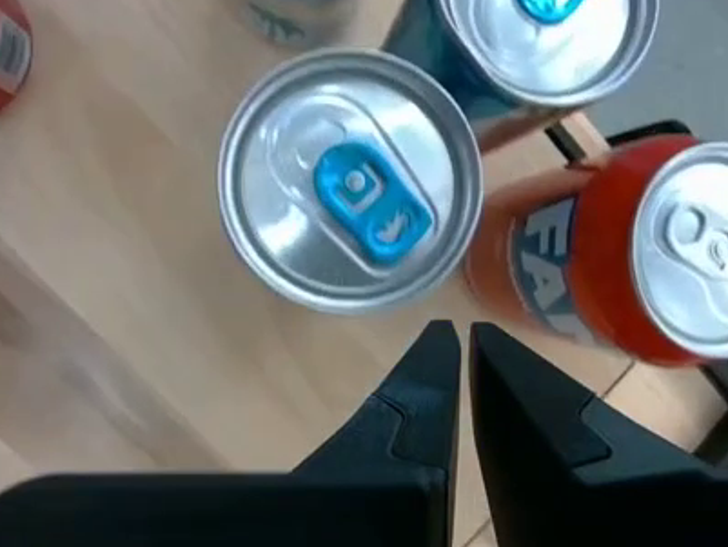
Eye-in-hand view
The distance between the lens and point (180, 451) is 28.7 centimetres.
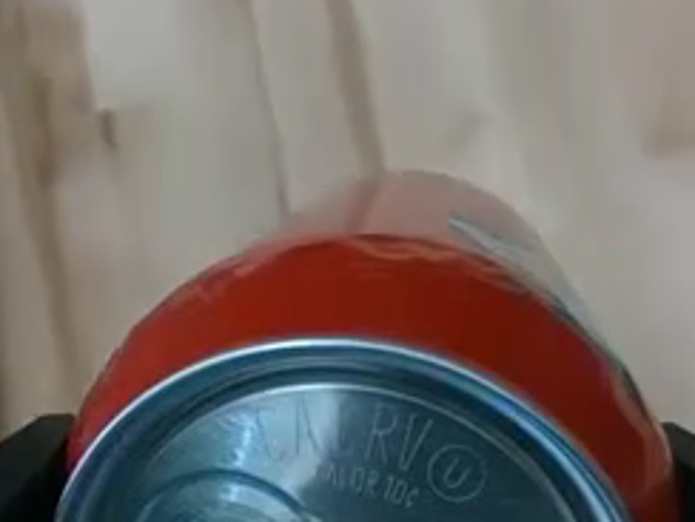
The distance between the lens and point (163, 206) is 39.4 centimetres.
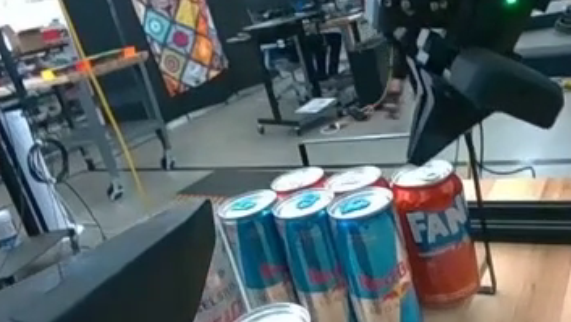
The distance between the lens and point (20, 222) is 352.9 centimetres.
